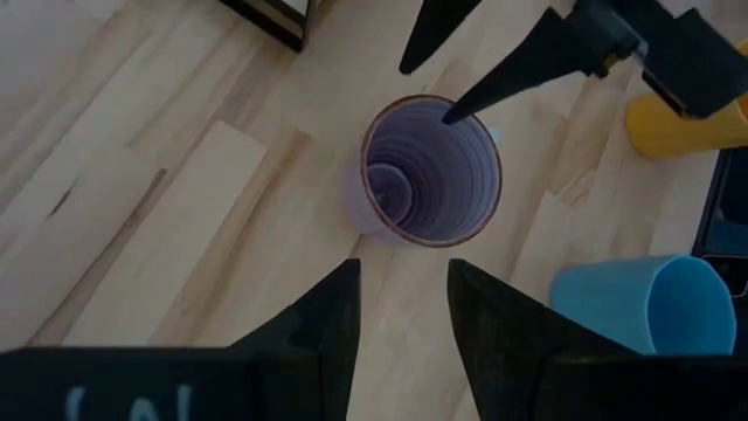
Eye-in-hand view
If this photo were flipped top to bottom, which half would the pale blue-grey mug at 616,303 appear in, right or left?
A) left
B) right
B)
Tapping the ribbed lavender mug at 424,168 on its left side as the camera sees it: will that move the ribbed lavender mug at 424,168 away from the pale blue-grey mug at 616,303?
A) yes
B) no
B)
